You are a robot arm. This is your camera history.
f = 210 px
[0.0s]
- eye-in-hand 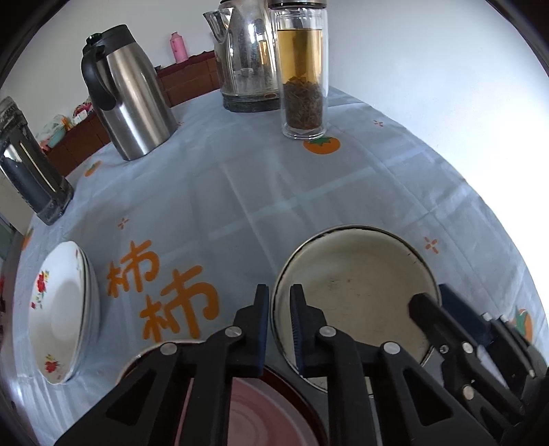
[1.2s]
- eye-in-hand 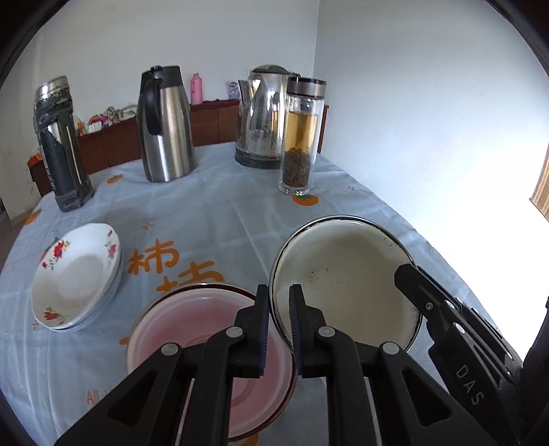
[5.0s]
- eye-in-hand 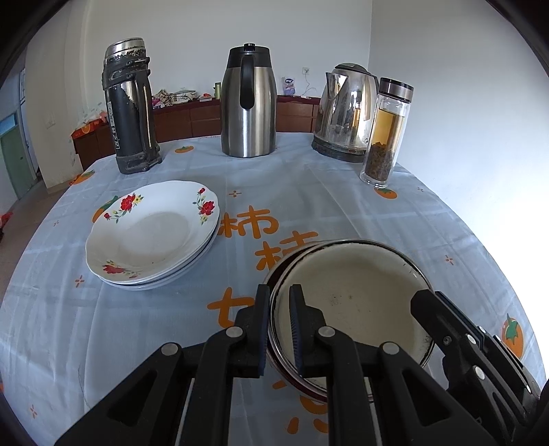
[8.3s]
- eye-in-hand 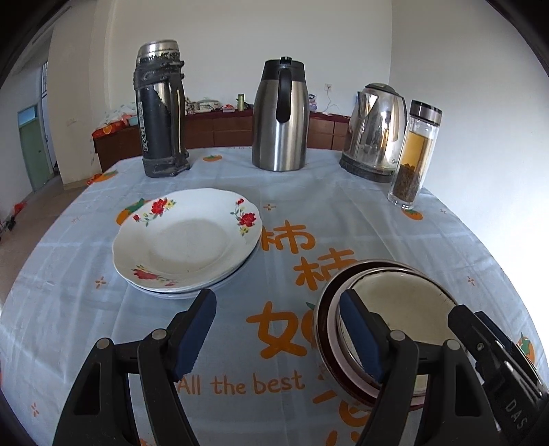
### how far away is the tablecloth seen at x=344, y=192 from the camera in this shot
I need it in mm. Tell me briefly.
Roughly 393 mm.

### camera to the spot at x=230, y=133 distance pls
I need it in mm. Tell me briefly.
Roughly 1885 mm from the viewpoint.

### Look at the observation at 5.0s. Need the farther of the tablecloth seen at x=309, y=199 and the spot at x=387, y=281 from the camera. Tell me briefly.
That's the tablecloth seen at x=309, y=199.

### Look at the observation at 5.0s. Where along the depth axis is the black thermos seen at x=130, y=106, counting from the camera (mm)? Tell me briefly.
About 301 mm.

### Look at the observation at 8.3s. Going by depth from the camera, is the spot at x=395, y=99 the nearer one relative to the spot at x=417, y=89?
yes

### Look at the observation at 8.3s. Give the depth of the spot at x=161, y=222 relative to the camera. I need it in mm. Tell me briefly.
252 mm from the camera.

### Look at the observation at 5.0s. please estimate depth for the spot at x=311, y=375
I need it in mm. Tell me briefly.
The spot at x=311, y=375 sits about 64 mm away.

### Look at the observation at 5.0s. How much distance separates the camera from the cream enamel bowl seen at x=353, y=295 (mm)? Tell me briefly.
Estimated at 137 mm.

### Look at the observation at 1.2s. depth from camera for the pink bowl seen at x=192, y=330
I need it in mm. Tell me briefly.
The depth is 156 mm.

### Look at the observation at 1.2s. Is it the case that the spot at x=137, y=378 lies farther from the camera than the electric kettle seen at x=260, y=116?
no

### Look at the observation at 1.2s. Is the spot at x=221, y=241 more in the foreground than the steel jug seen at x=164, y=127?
yes

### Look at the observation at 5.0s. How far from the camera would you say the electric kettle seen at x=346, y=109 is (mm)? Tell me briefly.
That's 408 mm.

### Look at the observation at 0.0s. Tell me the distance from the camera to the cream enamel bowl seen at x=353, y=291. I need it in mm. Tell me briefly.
Approximately 149 mm.

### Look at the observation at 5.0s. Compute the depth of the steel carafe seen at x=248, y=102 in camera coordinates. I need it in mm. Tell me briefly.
336 mm, roughly.

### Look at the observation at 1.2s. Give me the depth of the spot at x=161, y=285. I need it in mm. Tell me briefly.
The spot at x=161, y=285 sits about 225 mm away.

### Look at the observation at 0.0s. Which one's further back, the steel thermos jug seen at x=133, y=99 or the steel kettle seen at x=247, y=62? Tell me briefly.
the steel kettle

